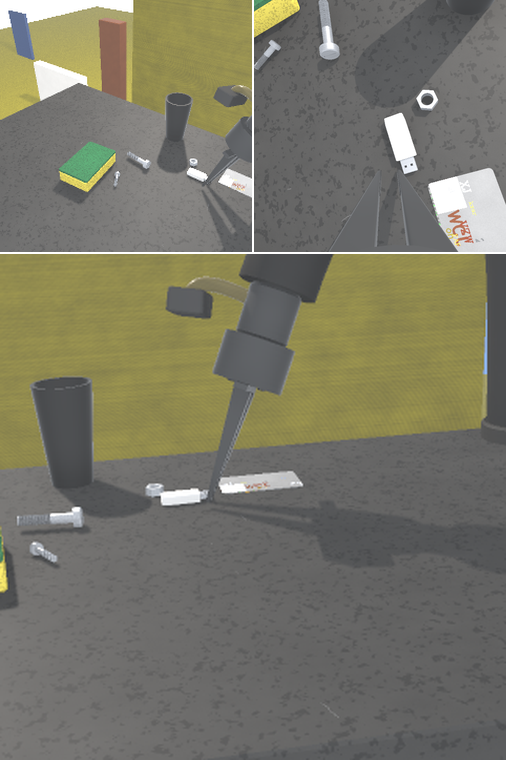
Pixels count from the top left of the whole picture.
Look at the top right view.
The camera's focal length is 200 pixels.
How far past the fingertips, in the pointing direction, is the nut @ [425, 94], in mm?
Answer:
The approach-axis offset between the TCP and the nut @ [425, 94] is 13 mm.
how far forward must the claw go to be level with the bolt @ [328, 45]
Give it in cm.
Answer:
Along where the gripper points, the separation between its tips and the bolt @ [328, 45] is 3.8 cm.
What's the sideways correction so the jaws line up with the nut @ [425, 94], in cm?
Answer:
The arm's lateral step to align the jaws with the nut @ [425, 94] is 3.2 cm right.
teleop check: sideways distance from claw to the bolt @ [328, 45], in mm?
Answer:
The lateral shift required before the jaws line up with the bolt @ [328, 45] is 57 mm left.
